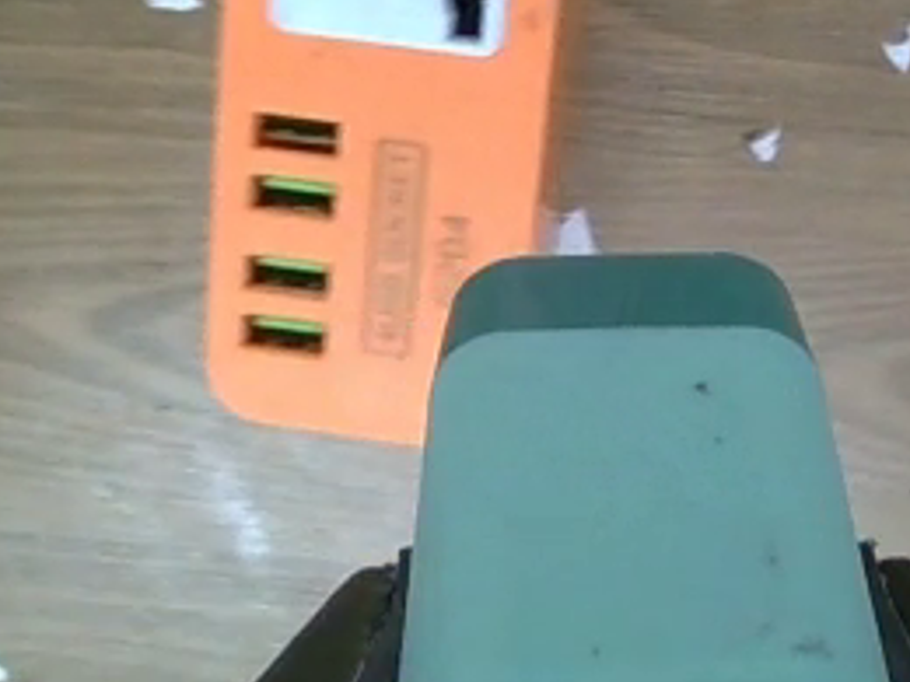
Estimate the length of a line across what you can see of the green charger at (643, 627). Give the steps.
Physical size: about 2.5 cm
Opposite edges: (407, 627), (876, 627)
Size in the image = 876 - 407 = 469 px
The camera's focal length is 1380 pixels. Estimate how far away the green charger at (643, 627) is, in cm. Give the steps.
Depth = focal length * physical size / size in the image = 1380 * 2.5 / 469 = 7.4 cm
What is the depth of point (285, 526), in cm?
24.9
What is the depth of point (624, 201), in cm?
22.9
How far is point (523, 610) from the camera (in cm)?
7.1
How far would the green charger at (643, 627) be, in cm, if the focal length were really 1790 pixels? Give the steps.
Depth = focal length * physical size / size in the image = 1790 * 2.5 / 469 = 9.5 cm
